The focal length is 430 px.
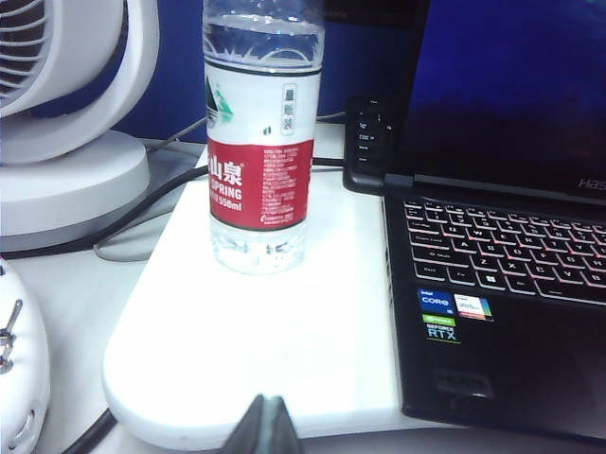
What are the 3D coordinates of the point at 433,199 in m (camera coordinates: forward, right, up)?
(0.363, 0.103, 0.025)

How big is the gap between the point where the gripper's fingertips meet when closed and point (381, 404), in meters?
0.118

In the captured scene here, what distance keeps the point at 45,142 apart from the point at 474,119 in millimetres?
363

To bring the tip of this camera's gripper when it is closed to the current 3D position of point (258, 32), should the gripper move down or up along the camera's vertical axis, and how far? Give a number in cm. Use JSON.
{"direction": "up", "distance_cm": 13.1}

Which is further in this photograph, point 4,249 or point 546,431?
point 4,249

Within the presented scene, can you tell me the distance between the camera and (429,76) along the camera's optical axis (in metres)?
0.339

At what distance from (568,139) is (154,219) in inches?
14.57

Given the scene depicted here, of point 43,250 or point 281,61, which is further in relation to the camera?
point 43,250

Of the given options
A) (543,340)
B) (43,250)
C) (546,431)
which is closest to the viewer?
(546,431)

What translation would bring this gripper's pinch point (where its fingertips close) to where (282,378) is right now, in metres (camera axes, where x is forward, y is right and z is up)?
(0.111, -0.004, -0.034)

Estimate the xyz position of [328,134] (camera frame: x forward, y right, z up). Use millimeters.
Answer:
(516, 20, 112)

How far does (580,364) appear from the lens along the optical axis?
0.218 meters

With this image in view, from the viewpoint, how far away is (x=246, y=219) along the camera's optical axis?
0.256m

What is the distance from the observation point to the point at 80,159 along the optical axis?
1.310 feet

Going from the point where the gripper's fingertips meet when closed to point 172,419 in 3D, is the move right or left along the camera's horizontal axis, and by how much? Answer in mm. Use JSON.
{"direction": "left", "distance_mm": 50}

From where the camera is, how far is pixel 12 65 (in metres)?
0.303

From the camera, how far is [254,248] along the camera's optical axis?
0.868ft

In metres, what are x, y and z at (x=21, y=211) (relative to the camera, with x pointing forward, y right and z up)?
(0.335, -0.225, 0.013)

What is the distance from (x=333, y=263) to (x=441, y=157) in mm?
149

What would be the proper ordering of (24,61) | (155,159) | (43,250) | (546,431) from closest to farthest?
(546,431) → (24,61) → (43,250) → (155,159)

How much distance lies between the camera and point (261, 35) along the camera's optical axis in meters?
0.206

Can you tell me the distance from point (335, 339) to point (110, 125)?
296 mm

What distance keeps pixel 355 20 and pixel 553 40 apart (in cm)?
18.4

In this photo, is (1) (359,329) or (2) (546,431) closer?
(2) (546,431)

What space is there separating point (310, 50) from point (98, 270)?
0.807ft

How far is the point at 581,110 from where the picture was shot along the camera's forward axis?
340mm

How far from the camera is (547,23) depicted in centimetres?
31.5
